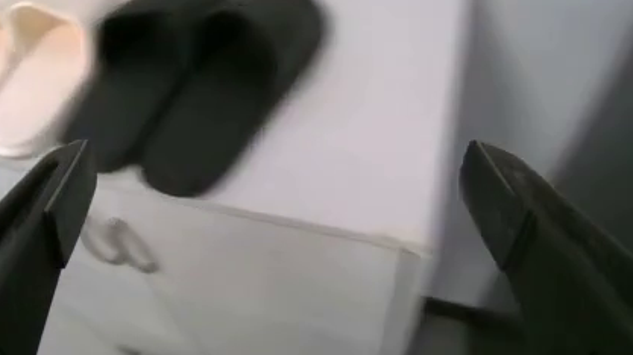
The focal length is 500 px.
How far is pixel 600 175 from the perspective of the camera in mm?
505

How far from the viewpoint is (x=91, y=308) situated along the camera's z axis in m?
0.68

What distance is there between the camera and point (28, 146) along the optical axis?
13.16 inches

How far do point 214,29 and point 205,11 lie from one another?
0.055 ft

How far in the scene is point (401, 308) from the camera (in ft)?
1.34

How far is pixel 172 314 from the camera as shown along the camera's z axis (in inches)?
23.13

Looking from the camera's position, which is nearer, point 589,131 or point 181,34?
point 181,34

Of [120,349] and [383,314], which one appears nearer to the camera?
[383,314]

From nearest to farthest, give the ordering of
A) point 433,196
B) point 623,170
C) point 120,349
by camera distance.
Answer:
point 433,196 < point 623,170 < point 120,349

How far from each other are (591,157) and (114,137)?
1.506 feet

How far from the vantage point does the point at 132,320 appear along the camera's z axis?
2.227 feet

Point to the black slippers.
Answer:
[198, 76]

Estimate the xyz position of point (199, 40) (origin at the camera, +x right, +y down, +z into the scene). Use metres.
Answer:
(-0.093, -0.108, 0.381)

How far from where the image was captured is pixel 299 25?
38.9cm

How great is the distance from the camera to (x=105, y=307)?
650 millimetres

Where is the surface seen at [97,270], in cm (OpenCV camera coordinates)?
(-24.0, 10.3, 51.3)

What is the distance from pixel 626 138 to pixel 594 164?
62 mm

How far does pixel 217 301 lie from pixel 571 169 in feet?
1.34
